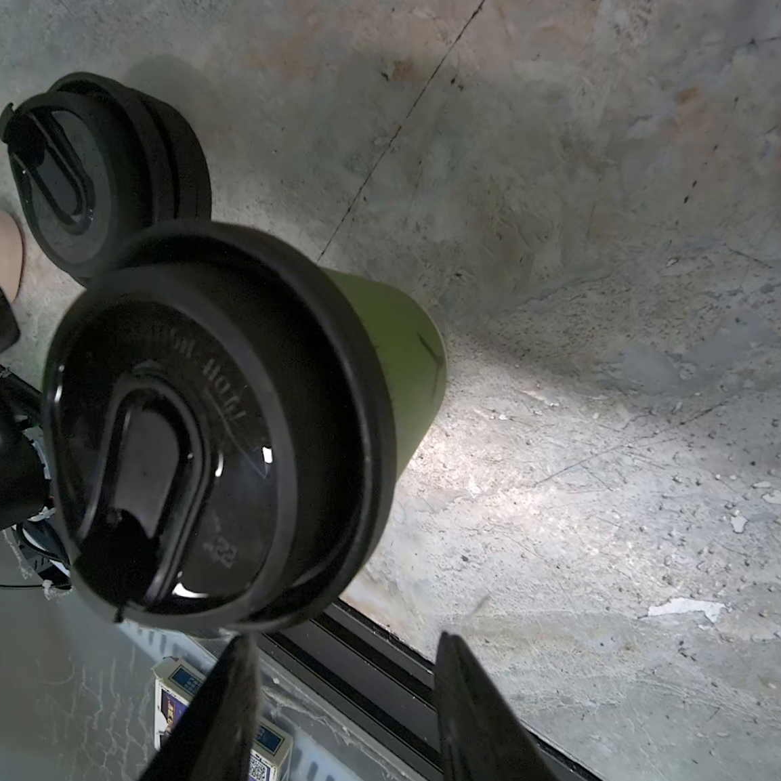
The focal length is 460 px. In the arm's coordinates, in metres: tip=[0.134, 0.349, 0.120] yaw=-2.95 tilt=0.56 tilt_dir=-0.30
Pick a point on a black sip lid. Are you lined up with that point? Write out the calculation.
Black sip lid: pixel (219, 430)
Spot straight below the gripper: (468, 475)
Offset right in the picture ≈ -0.019 m
Offset up in the picture ≈ 0.046 m
Picture right, in the arm's axes = (cos(yaw), sin(yaw)) = (cos(-2.95), sin(-2.95)) = (-0.982, -0.190)
Picture up, in the arm's axes = (-sin(yaw), cos(yaw)) = (0.190, -0.982)
Move = offset right * picture right + offset up * picture up = -0.019 * (-0.982, -0.190) + 0.046 * (0.190, -0.982) = (0.027, -0.042) m
Target = tip + move = (0.134, 0.349) + (0.027, -0.042) = (0.161, 0.307) m
Length of the move = sqrt(0.027^2 + (-0.042)^2) = 0.050 m
Lined up (within 0.02 m)? 0.050 >= 0.02, so no
